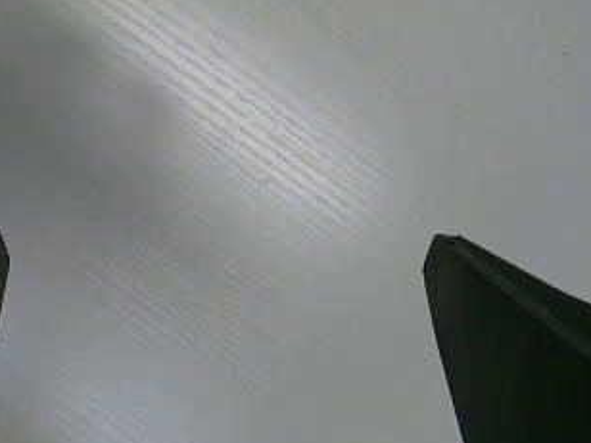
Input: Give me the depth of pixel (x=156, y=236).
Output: 34.8 cm
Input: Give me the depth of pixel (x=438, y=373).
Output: 40.6 cm
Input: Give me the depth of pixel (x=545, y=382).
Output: 10.0 cm
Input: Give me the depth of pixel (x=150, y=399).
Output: 36.5 cm
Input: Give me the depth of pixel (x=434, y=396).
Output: 40.8 cm
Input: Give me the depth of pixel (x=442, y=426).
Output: 41.3 cm
